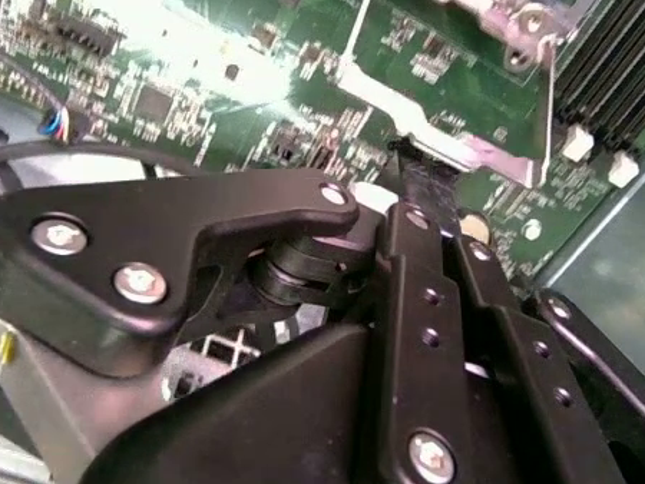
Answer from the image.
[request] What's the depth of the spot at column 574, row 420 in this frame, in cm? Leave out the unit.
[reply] 7.8
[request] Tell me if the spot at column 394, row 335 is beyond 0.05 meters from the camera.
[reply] yes
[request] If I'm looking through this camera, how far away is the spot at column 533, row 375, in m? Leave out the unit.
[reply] 0.084
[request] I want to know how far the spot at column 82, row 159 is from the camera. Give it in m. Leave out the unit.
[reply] 0.226
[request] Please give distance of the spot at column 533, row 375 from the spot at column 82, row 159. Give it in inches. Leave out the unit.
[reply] 7.7
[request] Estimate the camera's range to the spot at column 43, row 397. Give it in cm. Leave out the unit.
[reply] 6.9
